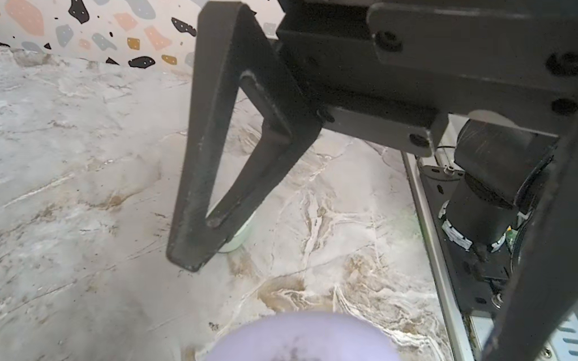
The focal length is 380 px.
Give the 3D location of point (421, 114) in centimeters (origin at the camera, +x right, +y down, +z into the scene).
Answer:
(4.5, -2.1, 12.8)

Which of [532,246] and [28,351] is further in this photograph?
[28,351]

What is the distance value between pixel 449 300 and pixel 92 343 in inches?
12.17

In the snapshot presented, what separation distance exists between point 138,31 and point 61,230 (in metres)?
0.397

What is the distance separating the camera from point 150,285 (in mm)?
334

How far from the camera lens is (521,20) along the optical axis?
7.5 centimetres

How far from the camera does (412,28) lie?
0.092m

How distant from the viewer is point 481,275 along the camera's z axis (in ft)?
1.223

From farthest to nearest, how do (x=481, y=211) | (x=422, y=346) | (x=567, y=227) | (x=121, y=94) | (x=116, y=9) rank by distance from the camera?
(x=116, y=9) > (x=121, y=94) > (x=481, y=211) > (x=422, y=346) > (x=567, y=227)

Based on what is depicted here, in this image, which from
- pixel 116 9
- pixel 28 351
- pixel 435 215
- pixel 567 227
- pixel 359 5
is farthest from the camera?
pixel 116 9

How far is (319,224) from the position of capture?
41.0cm

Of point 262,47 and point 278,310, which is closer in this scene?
point 262,47

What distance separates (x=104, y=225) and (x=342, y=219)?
0.242 metres

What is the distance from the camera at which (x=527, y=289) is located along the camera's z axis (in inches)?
2.66

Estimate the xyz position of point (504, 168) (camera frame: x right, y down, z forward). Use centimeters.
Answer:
(19.0, -1.0, 32.8)

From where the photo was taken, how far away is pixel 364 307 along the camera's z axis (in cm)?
34.4

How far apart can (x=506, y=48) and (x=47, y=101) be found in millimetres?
562

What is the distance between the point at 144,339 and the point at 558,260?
30.1 cm

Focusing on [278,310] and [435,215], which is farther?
[435,215]

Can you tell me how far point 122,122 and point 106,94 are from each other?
0.230 feet

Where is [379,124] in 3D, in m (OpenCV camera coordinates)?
(0.033, -0.019, 0.138)

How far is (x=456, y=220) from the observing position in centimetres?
40.0

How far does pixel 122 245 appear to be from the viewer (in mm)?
360
